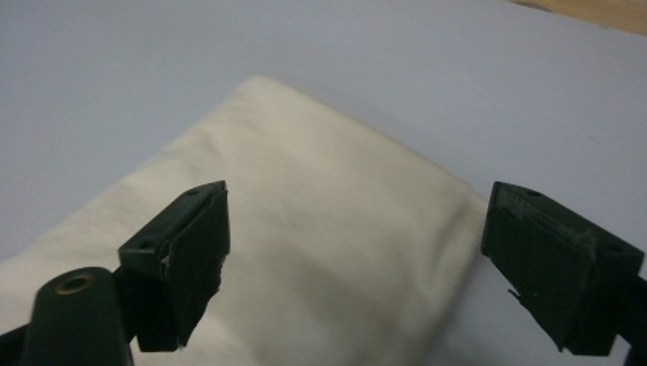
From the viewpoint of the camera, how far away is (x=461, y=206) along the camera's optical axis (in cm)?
15.4

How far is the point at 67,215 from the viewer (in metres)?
0.178

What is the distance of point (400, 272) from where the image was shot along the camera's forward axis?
14.2 centimetres

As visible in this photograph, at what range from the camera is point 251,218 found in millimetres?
163

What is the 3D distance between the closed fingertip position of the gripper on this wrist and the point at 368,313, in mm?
53

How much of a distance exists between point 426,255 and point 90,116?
0.223 m

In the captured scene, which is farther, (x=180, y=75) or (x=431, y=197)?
(x=180, y=75)

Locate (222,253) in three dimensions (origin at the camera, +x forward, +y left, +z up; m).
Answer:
(0.092, 0.028, -0.020)

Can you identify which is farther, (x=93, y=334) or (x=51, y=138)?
(x=51, y=138)

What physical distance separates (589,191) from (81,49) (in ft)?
1.138

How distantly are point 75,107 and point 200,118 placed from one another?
9.5 cm

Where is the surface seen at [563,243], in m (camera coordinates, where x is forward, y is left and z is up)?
(0.068, -0.050, -0.013)

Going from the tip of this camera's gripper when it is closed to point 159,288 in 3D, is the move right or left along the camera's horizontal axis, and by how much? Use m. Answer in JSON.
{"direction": "left", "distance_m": 0.041}

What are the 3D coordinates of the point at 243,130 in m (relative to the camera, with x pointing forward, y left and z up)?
(0.193, 0.046, 0.030)

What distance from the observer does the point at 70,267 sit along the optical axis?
0.161 m

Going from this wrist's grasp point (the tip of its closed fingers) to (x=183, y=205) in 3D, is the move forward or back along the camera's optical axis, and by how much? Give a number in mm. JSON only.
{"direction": "back", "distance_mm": 32}

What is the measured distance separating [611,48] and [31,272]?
33.9 cm

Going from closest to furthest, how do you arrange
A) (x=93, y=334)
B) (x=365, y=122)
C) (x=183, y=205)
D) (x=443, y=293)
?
(x=93, y=334) → (x=183, y=205) → (x=443, y=293) → (x=365, y=122)

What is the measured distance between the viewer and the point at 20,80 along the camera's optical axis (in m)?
0.247

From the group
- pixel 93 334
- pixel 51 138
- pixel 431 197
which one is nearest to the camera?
pixel 93 334

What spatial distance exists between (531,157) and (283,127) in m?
0.131

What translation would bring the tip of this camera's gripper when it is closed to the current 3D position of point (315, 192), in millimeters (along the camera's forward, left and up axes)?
(54, 13, 1)

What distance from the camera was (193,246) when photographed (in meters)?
0.075

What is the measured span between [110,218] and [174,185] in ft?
0.119

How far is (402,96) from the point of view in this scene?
0.193 m

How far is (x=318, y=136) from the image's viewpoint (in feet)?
0.606

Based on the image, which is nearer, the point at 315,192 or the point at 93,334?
the point at 93,334
